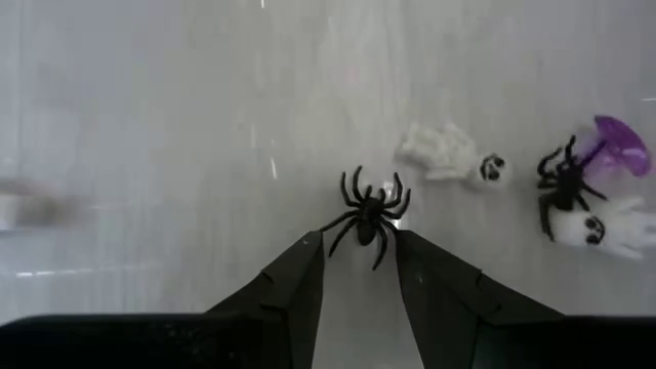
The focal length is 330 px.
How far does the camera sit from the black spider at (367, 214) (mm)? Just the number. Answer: 110
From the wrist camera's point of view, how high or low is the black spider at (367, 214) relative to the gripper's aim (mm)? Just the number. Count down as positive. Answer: -9
